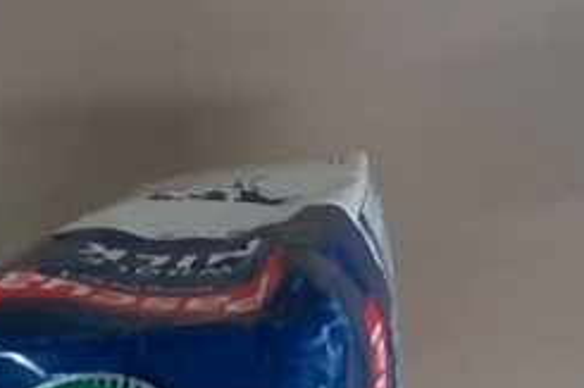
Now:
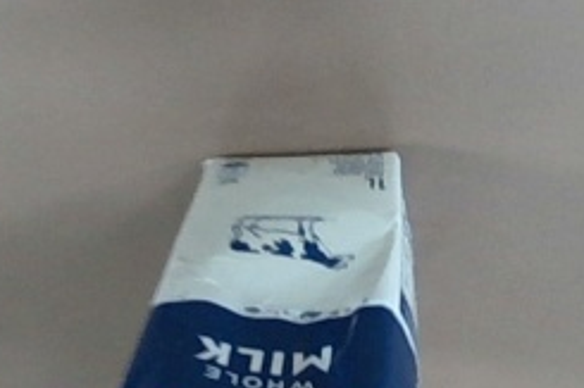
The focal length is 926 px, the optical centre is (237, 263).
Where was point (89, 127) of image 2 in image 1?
[419, 19]
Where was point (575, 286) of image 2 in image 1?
out of view
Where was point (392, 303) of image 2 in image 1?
moved
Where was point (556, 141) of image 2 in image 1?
out of view
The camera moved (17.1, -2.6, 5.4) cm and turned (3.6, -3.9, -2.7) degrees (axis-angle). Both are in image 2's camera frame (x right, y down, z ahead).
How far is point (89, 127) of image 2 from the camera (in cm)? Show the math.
In image 1: (419, 19)
Lens distortion: small
Corrected for the turn = (419, 19) rotated by (-3.6, 3.9, 2.7) degrees = (492, 87)
Disparity in x = 492 − 89 = 403 px
Pixels from centre = 492 − 237 = 255 px
Depth = (focal length × move right − pixels from centre × move ahead) / disparity = (926 × 17.1 − 255 × 5.4) / 403 = (15834.6 − 1377) / 403 = 14457.6 / 403 = 35.9 cm
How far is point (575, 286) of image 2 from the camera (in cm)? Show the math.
In image 1: out of view, so can't triangulate
Estimated depth ≈ 35.9 cm
